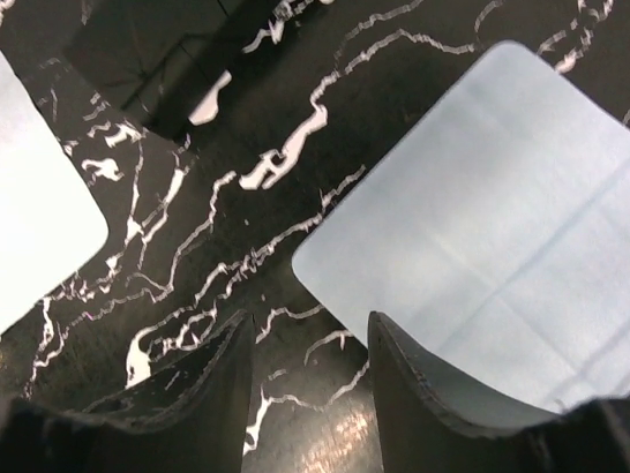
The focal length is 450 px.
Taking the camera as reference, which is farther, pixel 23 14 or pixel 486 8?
pixel 23 14

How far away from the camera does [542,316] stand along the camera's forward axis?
0.599 ft

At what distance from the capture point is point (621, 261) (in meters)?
0.178

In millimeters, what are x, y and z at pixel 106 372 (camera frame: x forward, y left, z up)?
(223, 105, -68)

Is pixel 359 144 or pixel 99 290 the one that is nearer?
pixel 359 144

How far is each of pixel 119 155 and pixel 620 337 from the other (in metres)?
0.240

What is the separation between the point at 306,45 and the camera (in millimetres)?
212

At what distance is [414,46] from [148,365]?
194 mm

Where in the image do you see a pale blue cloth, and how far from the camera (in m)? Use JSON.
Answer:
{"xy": [507, 229], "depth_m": 0.188}

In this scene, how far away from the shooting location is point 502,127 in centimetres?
19.1

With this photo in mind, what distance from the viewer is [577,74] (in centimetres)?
18.6

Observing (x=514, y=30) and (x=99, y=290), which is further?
(x=99, y=290)

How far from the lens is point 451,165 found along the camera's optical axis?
19.4cm

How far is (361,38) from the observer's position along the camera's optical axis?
20.6 centimetres

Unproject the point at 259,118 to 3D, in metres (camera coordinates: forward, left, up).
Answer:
(0.214, 0.026, 0.055)

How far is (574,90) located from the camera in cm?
18.6

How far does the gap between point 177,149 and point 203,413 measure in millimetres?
170

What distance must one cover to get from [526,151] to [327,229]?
9.0cm
